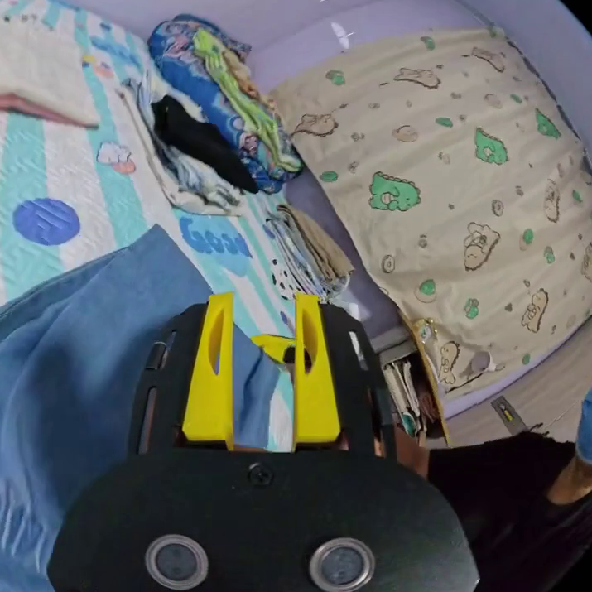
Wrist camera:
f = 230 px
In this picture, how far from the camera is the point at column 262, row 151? Around 94.0 centimetres
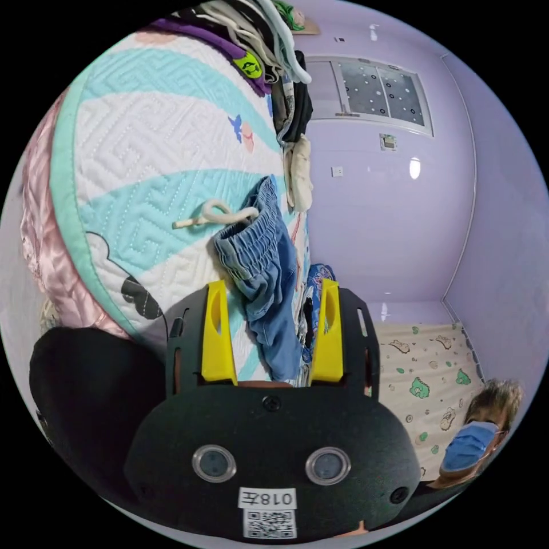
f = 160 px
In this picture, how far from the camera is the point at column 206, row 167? Around 15.3 centimetres
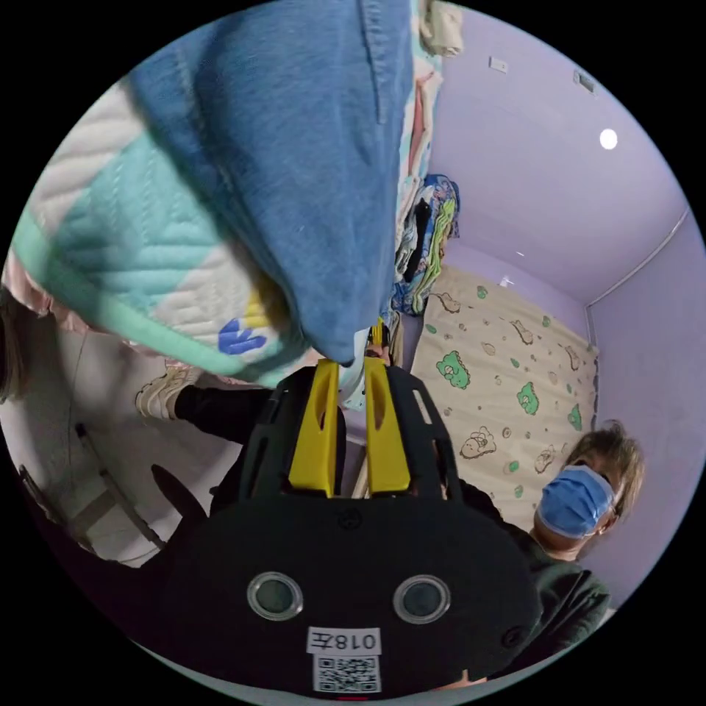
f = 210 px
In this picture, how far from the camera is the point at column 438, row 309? Around 170.7 centimetres
